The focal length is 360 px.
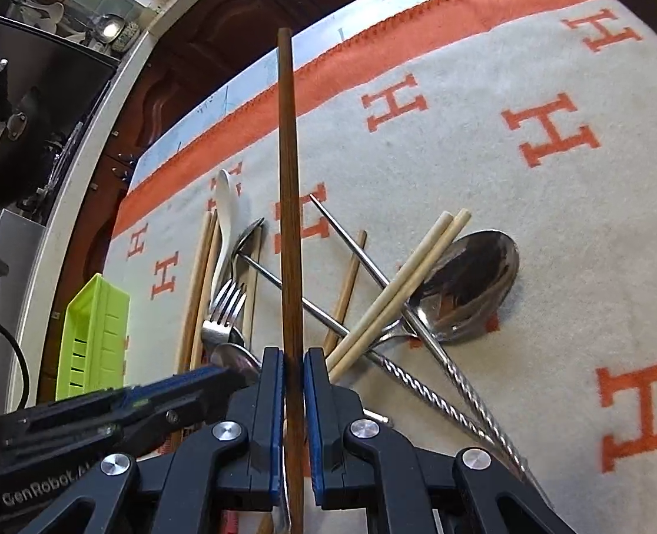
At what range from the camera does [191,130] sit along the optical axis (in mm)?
445

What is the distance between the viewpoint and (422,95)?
223 mm

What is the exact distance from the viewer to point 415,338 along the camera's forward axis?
171 millimetres

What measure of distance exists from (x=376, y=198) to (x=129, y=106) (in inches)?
25.99

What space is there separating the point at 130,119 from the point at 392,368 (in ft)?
2.347

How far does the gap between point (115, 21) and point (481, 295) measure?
1153 mm

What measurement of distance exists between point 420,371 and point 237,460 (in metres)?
0.112

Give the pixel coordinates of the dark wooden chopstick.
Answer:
(289,196)

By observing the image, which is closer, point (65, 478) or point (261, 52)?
point (65, 478)

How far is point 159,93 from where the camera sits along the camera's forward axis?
2.306 feet

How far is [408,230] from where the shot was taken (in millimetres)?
196

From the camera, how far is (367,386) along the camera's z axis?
0.580 feet

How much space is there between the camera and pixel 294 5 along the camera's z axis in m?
0.673

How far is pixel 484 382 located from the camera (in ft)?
0.475

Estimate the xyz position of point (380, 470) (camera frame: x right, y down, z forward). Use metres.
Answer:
(0.012, 0.042, 0.067)

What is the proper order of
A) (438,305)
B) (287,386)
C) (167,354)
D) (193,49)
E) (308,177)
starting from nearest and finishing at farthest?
(287,386)
(438,305)
(308,177)
(167,354)
(193,49)

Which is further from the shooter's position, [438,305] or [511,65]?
[511,65]

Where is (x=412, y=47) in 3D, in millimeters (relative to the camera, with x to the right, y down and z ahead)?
(71, -173, 245)
